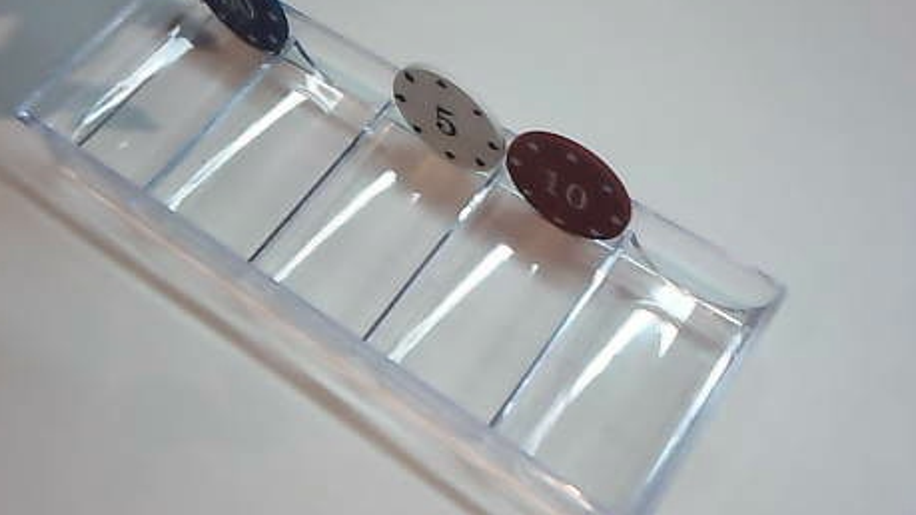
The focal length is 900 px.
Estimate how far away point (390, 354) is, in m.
0.25
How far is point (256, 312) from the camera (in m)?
0.26
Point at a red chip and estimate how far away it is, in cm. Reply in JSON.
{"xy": [563, 180], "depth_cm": 24.4}
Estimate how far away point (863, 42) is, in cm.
28.8
